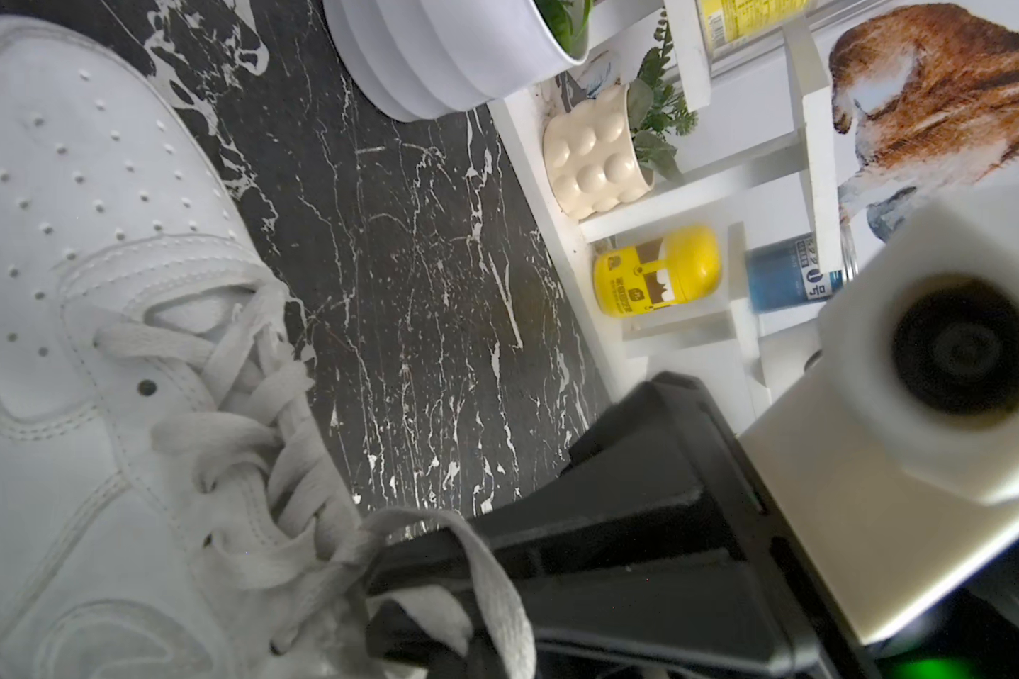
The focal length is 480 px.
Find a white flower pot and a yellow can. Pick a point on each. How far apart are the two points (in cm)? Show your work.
White flower pot: at (594, 172), depth: about 44.0 cm
Yellow can: at (661, 273), depth: about 48.7 cm
Offset across the image: about 11.1 cm
Depth offset = 48.7 - 44.0 = 4.7 cm
Distance = sqrt(offset across the image^2 + depth offset^2) = sqrt(11.1^2 + 4.7^2) = 12.1 cm
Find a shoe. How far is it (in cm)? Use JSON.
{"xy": [56, 376], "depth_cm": 10.8}
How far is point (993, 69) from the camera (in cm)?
51.3
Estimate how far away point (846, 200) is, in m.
0.590
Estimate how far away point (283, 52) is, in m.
0.241
